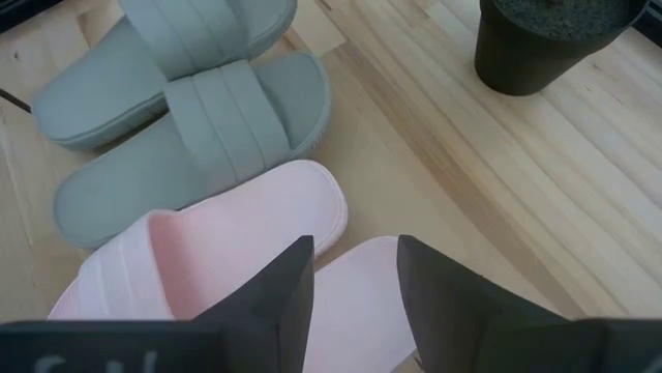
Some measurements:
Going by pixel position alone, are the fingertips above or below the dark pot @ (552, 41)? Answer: below
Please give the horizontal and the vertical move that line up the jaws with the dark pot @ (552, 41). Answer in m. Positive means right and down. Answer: 0.160, -0.072
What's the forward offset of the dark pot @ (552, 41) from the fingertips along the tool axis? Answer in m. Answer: 0.180
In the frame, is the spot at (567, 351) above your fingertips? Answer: no
